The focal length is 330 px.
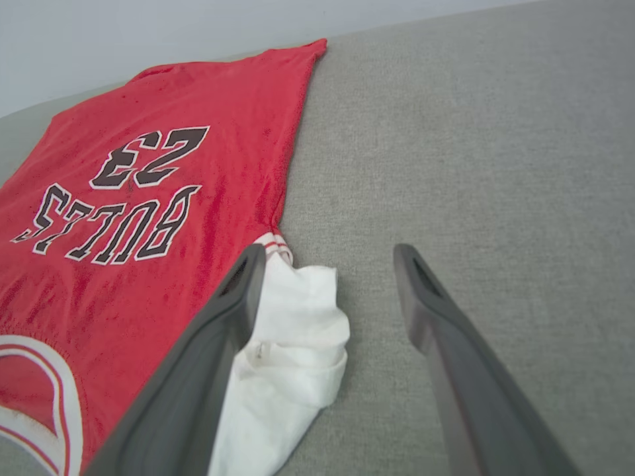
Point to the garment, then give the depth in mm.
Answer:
(135, 217), 267 mm

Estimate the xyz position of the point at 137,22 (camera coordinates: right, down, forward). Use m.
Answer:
(-0.332, -0.398, 0.581)

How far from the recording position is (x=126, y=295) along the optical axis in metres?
0.230

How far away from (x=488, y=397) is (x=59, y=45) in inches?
35.51

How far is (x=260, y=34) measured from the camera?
1.881ft

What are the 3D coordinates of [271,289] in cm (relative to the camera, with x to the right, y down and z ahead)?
(-2.6, 2.9, 18.3)

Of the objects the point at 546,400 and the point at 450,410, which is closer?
the point at 450,410

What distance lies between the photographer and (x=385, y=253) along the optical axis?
0.645ft

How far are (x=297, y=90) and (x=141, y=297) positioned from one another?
232mm

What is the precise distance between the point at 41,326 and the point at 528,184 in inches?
14.09

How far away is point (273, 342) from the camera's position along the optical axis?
6.89 inches

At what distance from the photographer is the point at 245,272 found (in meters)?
0.093

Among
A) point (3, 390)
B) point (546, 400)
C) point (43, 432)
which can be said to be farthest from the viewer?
point (3, 390)

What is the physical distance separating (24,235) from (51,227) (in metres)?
0.030

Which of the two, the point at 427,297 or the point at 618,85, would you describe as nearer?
the point at 427,297

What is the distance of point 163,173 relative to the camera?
0.947 feet

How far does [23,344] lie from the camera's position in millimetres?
236

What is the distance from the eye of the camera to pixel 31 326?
241 mm
